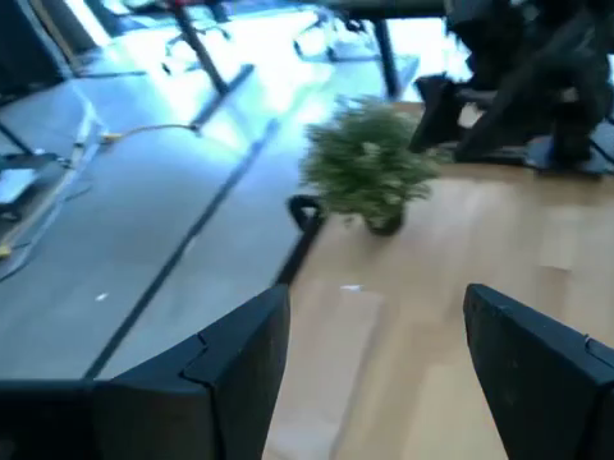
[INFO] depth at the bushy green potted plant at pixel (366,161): 0.5m
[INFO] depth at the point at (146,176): 2.6m
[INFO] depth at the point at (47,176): 3.0m
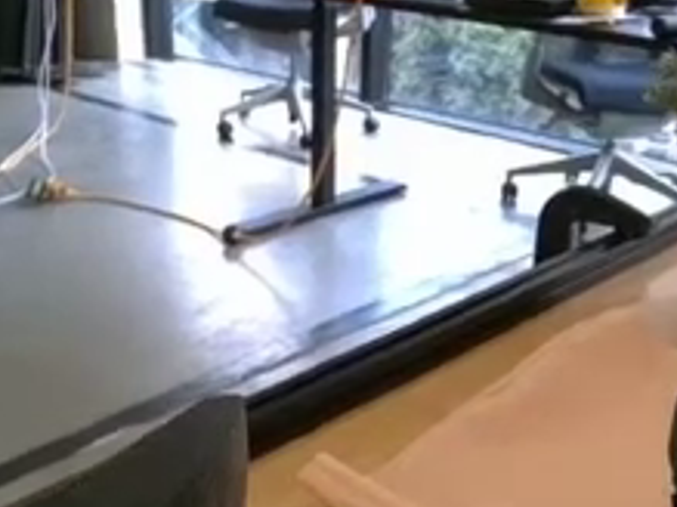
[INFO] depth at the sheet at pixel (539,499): 0.4m
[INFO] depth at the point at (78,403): 2.1m
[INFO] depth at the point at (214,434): 0.1m
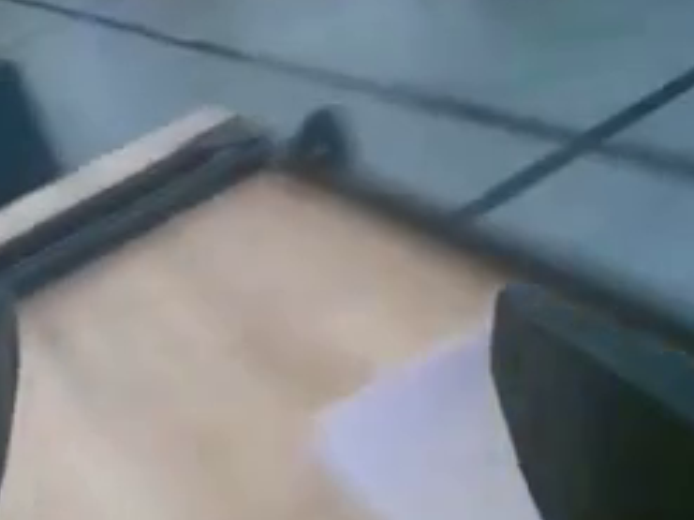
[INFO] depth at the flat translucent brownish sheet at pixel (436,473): 0.4m
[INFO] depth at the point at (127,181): 0.8m
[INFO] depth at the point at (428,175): 2.5m
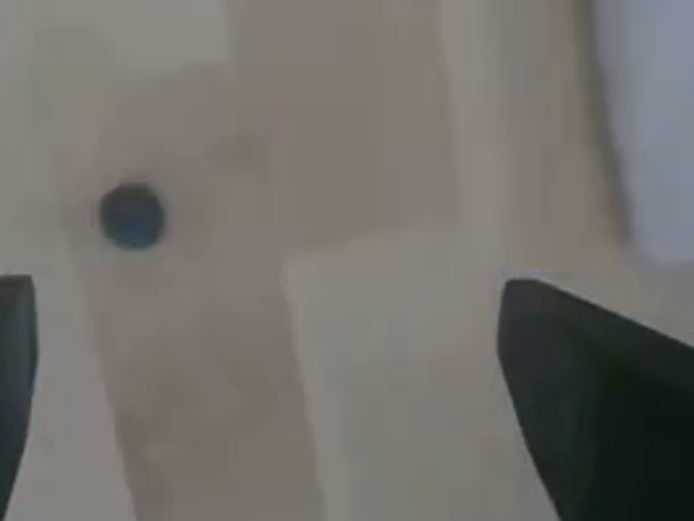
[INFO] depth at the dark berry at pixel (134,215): 0.2m
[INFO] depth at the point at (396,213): 0.2m
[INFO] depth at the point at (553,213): 0.2m
